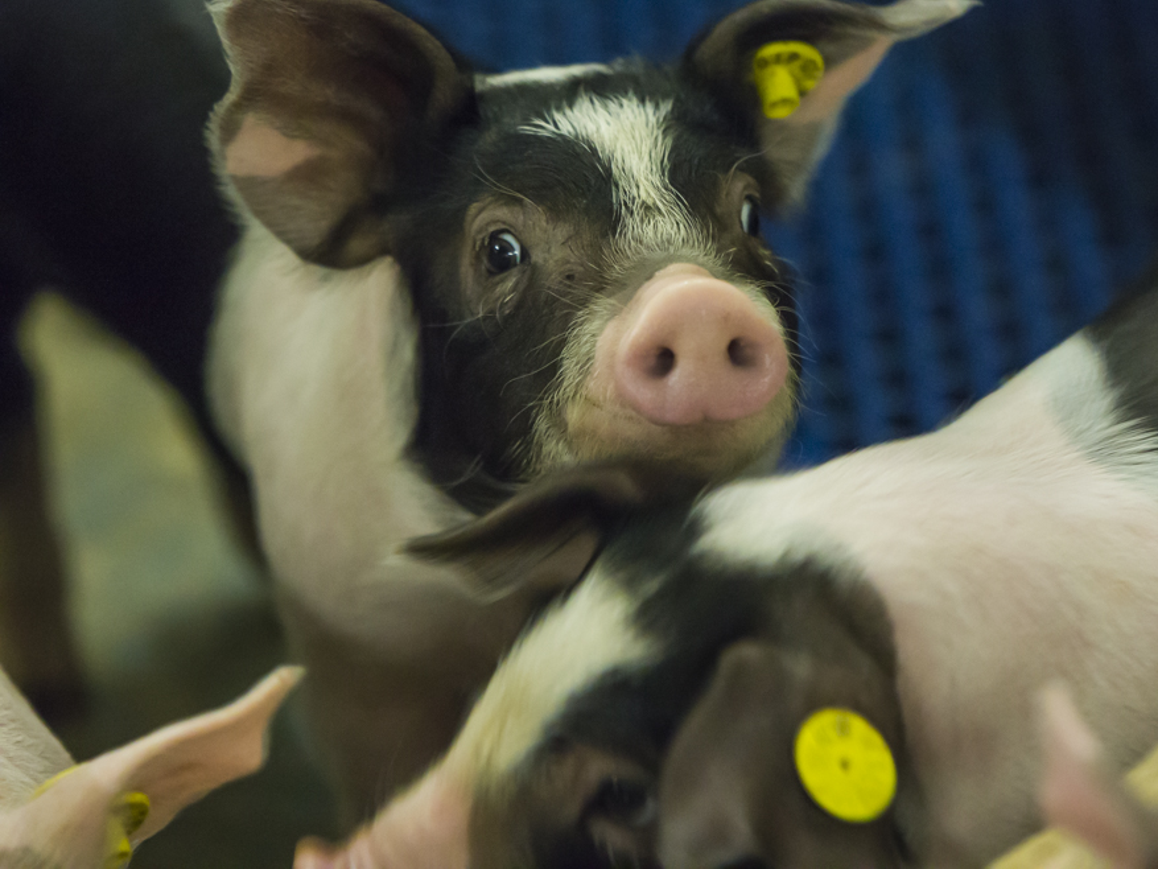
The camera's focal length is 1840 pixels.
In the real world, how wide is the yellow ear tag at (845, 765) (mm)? 28
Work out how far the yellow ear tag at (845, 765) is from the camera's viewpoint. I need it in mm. 424
